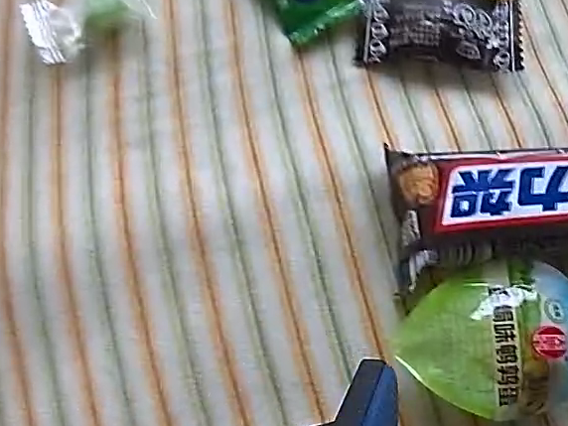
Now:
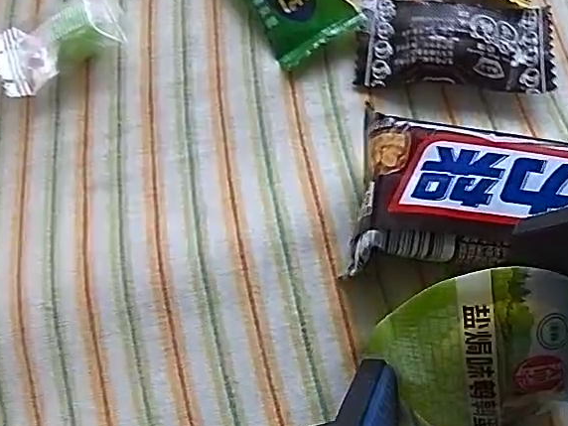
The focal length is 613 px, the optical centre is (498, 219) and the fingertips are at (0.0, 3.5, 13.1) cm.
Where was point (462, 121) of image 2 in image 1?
[445, 94]
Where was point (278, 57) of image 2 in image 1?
[287, 33]
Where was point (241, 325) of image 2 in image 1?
[267, 263]
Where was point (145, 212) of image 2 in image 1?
[177, 166]
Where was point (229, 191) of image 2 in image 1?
[251, 149]
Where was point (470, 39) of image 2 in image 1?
[453, 25]
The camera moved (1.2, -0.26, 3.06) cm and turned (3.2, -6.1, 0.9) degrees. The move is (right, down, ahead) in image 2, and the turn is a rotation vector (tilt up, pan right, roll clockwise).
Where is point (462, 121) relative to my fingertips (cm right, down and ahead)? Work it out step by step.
Same point in image 1: (445, 94)
Lens distortion: small
Corrected for the turn = (445, 94) rotated by (-3.2, 6.1, -0.9) degrees = (509, 130)
Parallax in x = 509 - 462 = 47 px
Pixels from centre = 509 - 498 = 11 px
Depth = (focal length * move right - pixels from centre * move ahead) / parallax = (613 * 1.2 - 11 * 3.06) / 47 = (735.6 - 33.66) / 47 = 701.94 / 47 = 14.9 cm
Right of the camera = (x - centre x) * depth / focal length = (462 - 498) * 14.9 / 613 = -0.9 cm
Down from the camera = (y - centre y) * depth / focal length = (121 - 219) * 14.9 / 613 = -2.4 cm
From the fingertips = (right, down, depth) - fingertips = (-0.9, -2.4, 14.9) - (0.0, 3.5, 13.1) = (-0.9, -5.9, 1.8) cm
Is that point where the fingertips would close? no
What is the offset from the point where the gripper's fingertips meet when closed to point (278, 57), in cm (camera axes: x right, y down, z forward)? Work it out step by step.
Same point in image 1: (287, 33)
Lens distortion: large, but it has little effect on this depth
Corrected for the turn = (287, 33) rotated by (-3.2, 6.1, -0.9) degrees = (358, 77)
Parallax in x = 358 - 278 = 80 px
Pixels from centre = 358 - 498 = -140 px
Depth = (focal length * move right - pixels from centre * move ahead) / parallax = (613 * 1.2 - (-140) * 3.06) / 80 = (735.6 - (-428.4)) / 80 = 1164 / 80 = 14.6 cm
Right of the camera ≈ -5.6 cm
Down from the camera ≈ -4.1 cm
From the fingertips = (right, down, depth) - fingertips = (-5.6, -4.1, 14.6) - (0.0, 3.5, 13.1) = (-5.6, -7.6, 1.5) cm
Is that point where the fingertips would close? no
